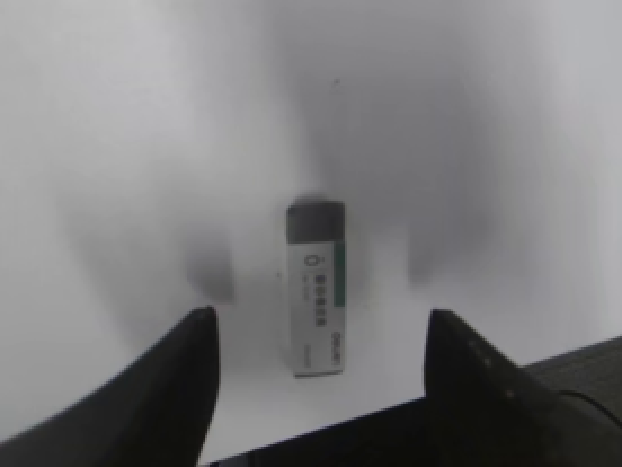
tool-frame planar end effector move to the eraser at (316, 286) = Left 0.00 meters, up 0.01 meters.
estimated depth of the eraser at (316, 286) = 0.13 meters.
